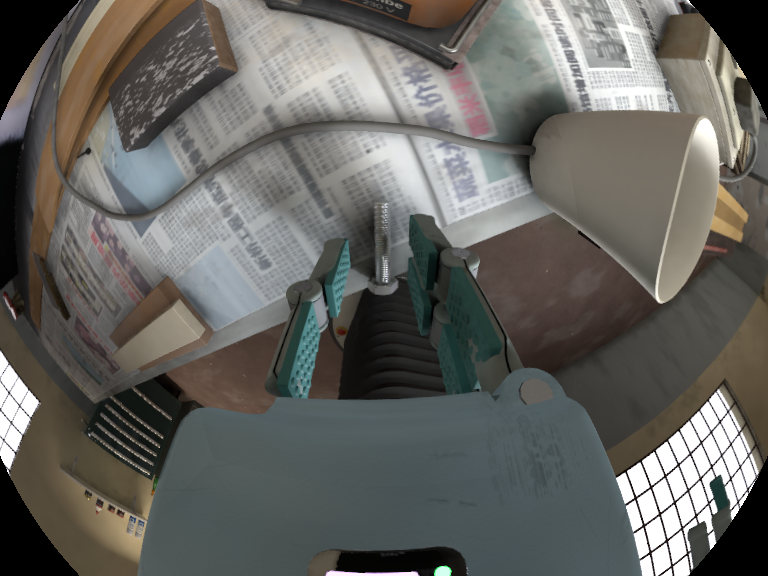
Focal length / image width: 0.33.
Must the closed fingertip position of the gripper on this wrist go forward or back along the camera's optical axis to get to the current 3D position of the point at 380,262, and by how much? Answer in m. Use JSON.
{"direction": "forward", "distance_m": 0.022}

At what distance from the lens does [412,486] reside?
2.7cm

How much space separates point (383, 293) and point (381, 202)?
2.21 inches

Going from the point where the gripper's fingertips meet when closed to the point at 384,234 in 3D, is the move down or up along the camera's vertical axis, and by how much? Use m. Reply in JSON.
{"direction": "up", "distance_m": 0.020}

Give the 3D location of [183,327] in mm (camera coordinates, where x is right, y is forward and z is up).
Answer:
(-162, 157, -32)

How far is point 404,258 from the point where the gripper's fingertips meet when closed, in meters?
0.038

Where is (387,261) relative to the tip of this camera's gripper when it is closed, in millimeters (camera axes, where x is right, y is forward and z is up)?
(5, 23, 5)

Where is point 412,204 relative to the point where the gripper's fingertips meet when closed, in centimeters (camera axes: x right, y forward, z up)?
(1.9, 1.4, 3.8)

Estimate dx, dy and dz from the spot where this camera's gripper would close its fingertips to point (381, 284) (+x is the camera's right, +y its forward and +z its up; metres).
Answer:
(0.001, 0.027, -0.009)

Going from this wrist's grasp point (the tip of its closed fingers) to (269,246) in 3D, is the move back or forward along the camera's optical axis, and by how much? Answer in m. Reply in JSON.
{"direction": "forward", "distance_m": 0.026}

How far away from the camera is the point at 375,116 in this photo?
114 millimetres

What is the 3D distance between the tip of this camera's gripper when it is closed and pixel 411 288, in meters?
0.024

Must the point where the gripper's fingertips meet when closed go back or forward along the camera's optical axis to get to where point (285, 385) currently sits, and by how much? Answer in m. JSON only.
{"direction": "back", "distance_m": 0.070}

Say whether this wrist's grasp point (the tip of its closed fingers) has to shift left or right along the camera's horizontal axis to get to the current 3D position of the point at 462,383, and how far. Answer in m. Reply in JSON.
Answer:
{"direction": "right", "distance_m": 0.028}

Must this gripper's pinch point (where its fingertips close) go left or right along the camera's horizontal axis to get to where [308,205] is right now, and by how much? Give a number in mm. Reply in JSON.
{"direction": "left", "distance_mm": 43}

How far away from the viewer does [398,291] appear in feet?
2.524

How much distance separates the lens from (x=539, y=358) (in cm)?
150.8

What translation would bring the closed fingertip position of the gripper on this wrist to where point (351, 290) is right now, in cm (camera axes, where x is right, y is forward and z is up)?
(-2.0, 4.7, -1.3)

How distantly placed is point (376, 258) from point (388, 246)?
11 mm
